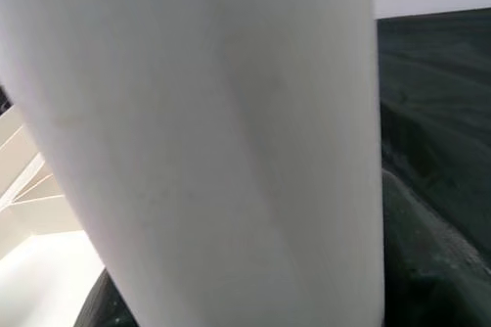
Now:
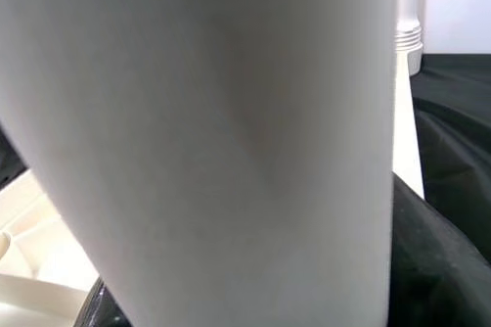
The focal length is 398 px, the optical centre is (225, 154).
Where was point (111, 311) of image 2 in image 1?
on the gripper
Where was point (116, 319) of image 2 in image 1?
on the gripper
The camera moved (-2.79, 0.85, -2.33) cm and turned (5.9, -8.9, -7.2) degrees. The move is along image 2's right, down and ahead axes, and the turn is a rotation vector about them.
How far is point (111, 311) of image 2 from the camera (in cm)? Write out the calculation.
In image 1: it moves with the camera, so can't triangulate
Depth ~ 6.2 cm
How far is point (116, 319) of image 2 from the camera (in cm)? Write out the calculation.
In image 1: it moves with the camera, so can't triangulate
Depth ~ 6.2 cm
